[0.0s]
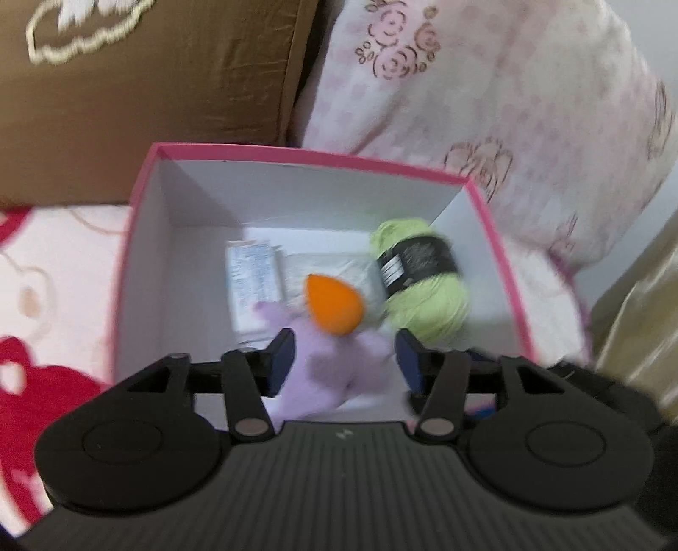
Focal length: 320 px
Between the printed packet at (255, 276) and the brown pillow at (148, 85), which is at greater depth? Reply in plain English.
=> The printed packet.
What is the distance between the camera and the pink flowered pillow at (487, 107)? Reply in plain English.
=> It's 0.267m away.
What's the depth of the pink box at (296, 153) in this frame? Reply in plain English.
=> 0.237m from the camera.
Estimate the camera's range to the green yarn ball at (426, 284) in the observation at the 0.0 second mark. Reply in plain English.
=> About 0.261m.
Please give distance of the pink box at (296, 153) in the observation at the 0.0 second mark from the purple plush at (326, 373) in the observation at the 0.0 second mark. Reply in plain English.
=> Roughly 0.174m.
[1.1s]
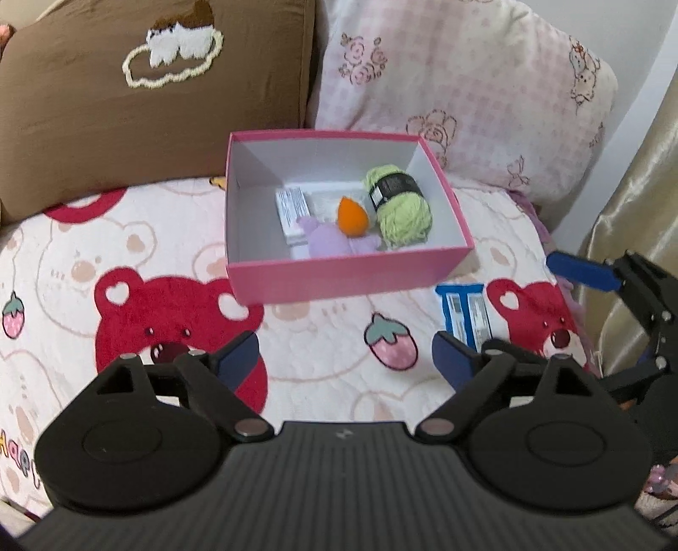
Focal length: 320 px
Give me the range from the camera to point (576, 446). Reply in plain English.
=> 0.043m, roughly.
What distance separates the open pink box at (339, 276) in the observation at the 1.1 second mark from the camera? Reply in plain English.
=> 0.358m, roughly.
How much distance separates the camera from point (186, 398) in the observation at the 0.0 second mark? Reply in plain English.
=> I'd say 0.071m.
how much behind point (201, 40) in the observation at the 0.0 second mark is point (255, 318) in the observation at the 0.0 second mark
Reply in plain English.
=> Just about 0.075m.
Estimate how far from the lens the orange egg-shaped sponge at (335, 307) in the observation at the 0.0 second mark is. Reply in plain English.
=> Its depth is about 0.235m.
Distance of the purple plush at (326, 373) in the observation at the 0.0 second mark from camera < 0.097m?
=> no
